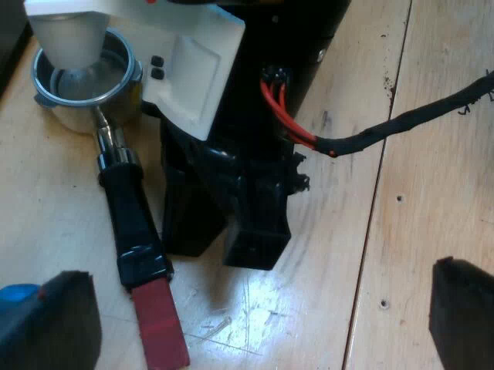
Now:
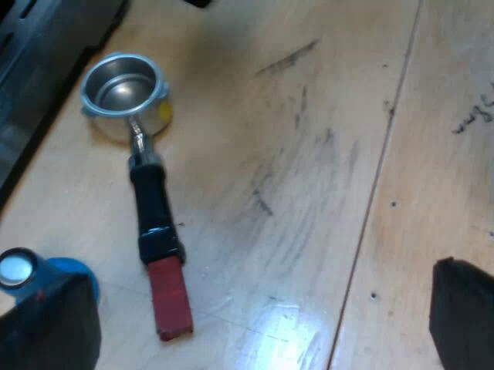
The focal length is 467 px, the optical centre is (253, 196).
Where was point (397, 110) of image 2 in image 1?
[398, 88]
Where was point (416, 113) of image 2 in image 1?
[418, 92]
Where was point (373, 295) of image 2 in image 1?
[382, 303]
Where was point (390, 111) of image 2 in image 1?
[392, 89]
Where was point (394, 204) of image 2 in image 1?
[399, 199]
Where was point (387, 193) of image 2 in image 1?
[392, 185]
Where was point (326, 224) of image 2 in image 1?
[327, 225]
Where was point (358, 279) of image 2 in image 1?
[366, 286]
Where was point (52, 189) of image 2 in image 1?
[2, 194]
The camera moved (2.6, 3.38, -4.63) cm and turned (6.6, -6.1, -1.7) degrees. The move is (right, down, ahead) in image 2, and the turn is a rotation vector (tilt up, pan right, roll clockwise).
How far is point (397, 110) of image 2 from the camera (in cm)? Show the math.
In image 1: (398, 88)
Lens distortion: small
Corrected for the turn = (398, 88) rotated by (-6.6, 6.1, 1.7) degrees = (454, 145)
Parallax in x = 454 - 397 = 57 px
Pixels from centre = 454 - 253 = 201 px
Depth = (focal length · move right - pixels from centre · move ahead) / parallax = (467 · 2.6 - 201 · (-4.63)) / 57 = (1214.2 - (-930.63)) / 57 = 2144.83 / 57 = 37.6 cm
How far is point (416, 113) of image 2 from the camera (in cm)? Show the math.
In image 1: (418, 92)
Lens distortion: small
Corrected for the turn = (418, 92) rotated by (-6.6, 6.1, 1.7) degrees = (475, 150)
Parallax in x = 475 - 416 = 59 px
Pixels from centre = 475 - 253 = 222 px
Depth = (focal length · move right - pixels from centre · move ahead) / parallax = (467 · 2.6 - 222 · (-4.63)) / 59 = (1214.2 - (-1027.86)) / 59 = 2242.06 / 59 = 38.0 cm
